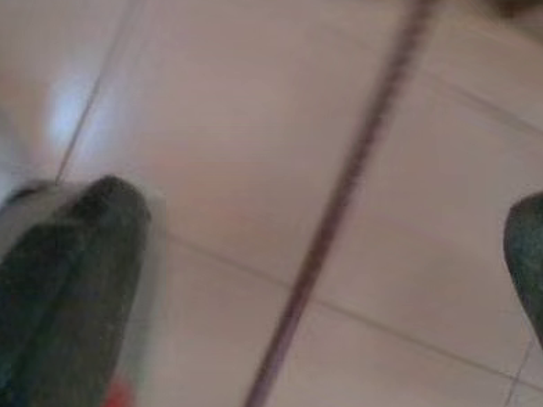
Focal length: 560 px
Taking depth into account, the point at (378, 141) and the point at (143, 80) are 27.3 centimetres apart.
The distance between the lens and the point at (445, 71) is 62.6 centimetres.
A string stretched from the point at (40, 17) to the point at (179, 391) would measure 44.6 centimetres.
